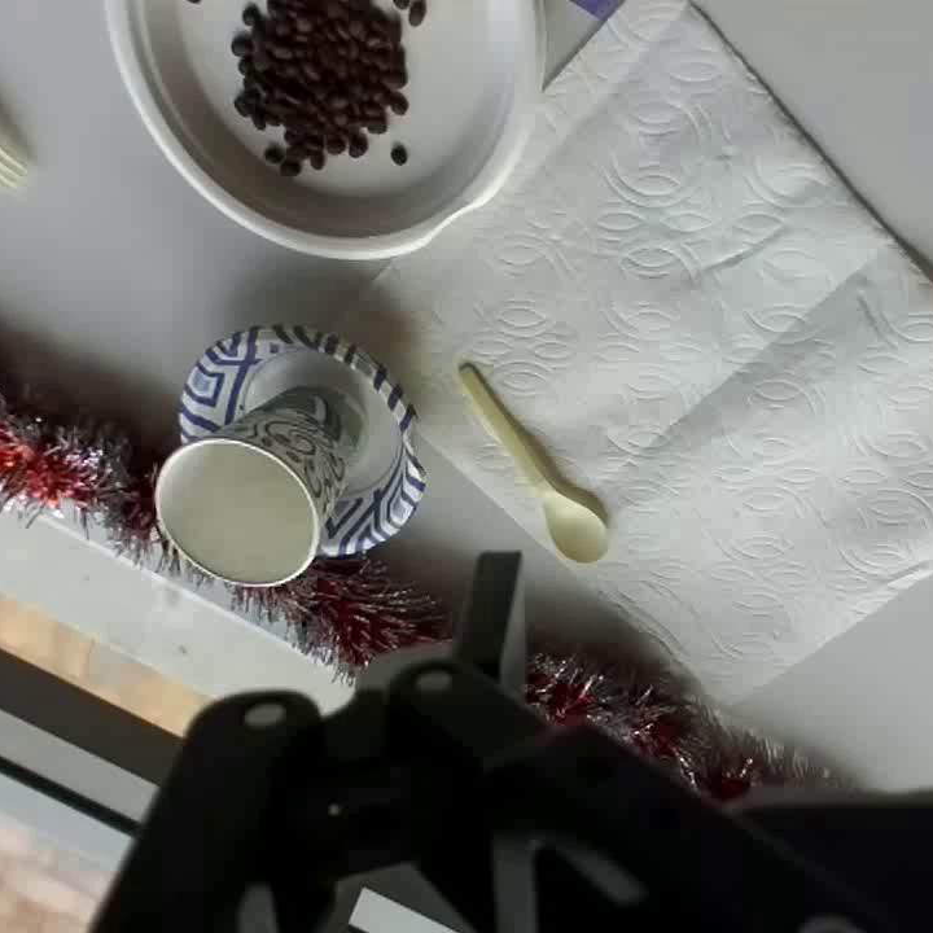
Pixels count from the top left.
If the arm must stay on the far side of the pale tan spoon located at (572, 507) from the white patterned cup located at (249, 487), which side of the pale tan spoon located at (572, 507) should it be on, left or right?
right
Measured horizontally, which is nearer the left border of the photo: the white patterned cup located at (249, 487) or the pale tan spoon located at (572, 507)?
the white patterned cup
